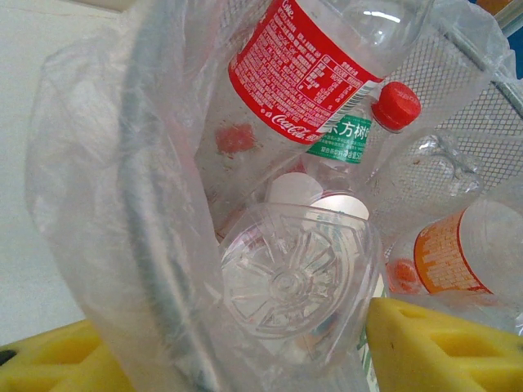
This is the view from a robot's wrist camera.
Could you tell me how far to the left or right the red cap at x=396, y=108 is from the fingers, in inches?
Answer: 3.4 in to the right.
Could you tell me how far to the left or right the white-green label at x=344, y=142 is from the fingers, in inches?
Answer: 1.9 in to the right.
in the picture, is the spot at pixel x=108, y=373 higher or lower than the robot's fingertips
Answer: Lower.
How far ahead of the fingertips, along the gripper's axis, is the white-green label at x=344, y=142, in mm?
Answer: About 124 mm.
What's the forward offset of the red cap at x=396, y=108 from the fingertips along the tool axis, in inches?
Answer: About 5.8 in.
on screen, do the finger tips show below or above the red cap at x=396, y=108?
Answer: Below.
